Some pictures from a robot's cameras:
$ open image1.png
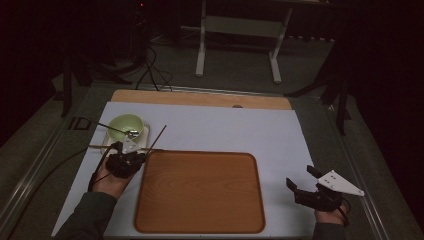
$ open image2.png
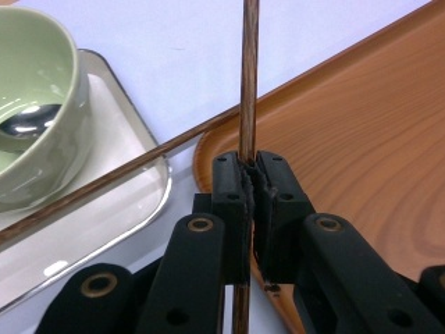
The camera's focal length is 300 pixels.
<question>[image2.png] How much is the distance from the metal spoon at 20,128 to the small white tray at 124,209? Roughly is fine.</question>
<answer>~78 mm</answer>
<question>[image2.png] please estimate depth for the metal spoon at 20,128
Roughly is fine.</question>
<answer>~177 mm</answer>
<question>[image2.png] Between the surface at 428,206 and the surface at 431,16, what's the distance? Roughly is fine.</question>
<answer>~152 mm</answer>
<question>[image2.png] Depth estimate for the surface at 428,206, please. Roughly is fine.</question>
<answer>~165 mm</answer>
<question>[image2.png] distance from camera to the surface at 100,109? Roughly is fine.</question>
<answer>~214 mm</answer>
